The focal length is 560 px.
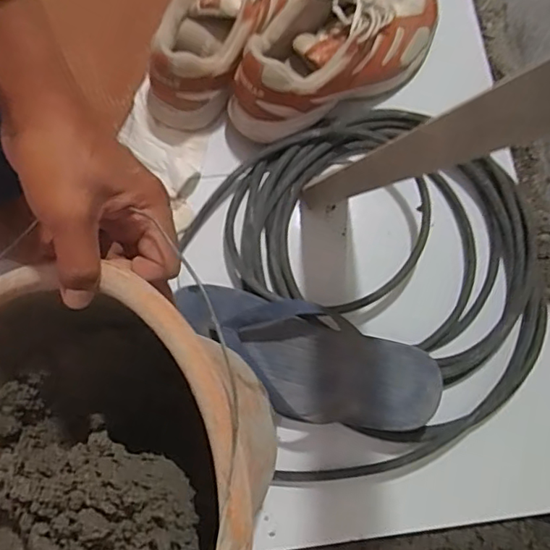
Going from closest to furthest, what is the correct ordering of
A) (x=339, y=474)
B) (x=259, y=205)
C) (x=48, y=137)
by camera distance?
(x=48, y=137)
(x=339, y=474)
(x=259, y=205)

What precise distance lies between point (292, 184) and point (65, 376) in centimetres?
31.7

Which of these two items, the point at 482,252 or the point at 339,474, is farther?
the point at 482,252

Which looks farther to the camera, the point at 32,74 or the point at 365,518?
the point at 365,518

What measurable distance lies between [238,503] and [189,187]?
1.290ft

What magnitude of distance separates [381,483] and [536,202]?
37.9cm

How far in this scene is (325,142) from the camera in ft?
2.033

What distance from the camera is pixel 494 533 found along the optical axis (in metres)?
0.559

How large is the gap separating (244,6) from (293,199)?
0.677 feet

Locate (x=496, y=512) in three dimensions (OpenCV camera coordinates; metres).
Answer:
(0.224, 0.239, 0.564)

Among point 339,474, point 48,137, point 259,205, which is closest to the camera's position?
point 48,137

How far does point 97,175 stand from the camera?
317mm

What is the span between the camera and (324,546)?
0.548 meters

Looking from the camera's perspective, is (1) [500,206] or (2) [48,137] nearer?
(2) [48,137]

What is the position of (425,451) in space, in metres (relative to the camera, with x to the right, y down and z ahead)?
(0.150, 0.176, 0.558)

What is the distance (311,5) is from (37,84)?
14.50 inches

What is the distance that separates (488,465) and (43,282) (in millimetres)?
476

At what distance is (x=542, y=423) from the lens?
0.588m

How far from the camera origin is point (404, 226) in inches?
24.62

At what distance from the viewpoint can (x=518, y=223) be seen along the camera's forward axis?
604mm

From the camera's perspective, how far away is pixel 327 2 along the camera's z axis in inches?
22.87

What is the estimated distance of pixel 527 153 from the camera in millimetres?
672

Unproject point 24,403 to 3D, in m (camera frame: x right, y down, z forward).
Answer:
(-0.197, 0.101, 0.438)
